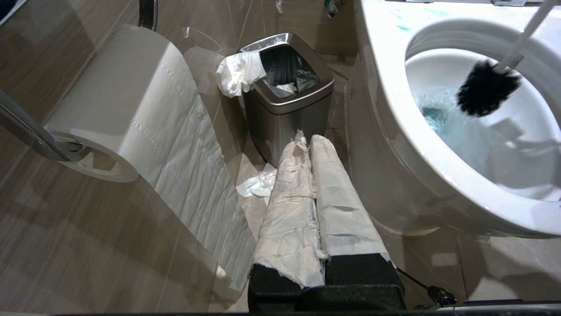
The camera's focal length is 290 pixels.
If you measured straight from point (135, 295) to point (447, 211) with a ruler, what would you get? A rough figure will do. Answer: 18 in
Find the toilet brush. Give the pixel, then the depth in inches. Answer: (486, 87), 23 in
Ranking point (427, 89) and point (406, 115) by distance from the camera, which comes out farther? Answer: point (427, 89)
